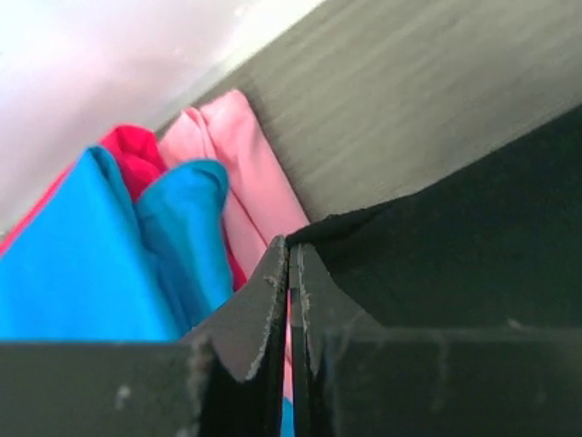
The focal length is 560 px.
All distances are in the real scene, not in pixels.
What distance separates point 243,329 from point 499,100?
0.20 meters

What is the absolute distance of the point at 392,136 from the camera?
27.4cm

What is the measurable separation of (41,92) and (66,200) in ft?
0.22

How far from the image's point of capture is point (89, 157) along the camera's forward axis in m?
0.26

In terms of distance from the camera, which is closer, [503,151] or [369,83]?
[503,151]

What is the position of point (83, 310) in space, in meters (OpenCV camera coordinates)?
(-0.097, 0.043, 0.264)

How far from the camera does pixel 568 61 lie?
0.765ft

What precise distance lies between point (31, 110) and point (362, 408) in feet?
1.05

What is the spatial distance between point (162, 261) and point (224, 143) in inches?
3.07

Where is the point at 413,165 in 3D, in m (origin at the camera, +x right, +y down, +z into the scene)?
(0.060, -0.026, 0.269)

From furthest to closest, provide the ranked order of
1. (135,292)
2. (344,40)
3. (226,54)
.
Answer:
1. (226,54)
2. (344,40)
3. (135,292)

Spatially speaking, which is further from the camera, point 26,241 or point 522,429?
point 26,241

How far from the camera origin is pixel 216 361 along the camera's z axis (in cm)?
3.9

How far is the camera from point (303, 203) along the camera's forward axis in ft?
0.98

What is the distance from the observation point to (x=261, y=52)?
12.20 inches

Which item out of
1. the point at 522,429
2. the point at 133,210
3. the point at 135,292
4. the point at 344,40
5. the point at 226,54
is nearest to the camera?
the point at 522,429

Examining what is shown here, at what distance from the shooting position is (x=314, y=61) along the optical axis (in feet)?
0.96

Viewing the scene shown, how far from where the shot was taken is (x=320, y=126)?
0.29 metres

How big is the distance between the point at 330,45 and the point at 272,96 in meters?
0.04

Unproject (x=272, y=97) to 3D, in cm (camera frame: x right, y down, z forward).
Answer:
(-1.0, -6.8, 30.7)

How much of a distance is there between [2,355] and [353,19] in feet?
0.91

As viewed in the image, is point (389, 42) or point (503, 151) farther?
point (389, 42)

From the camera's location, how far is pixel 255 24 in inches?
12.08
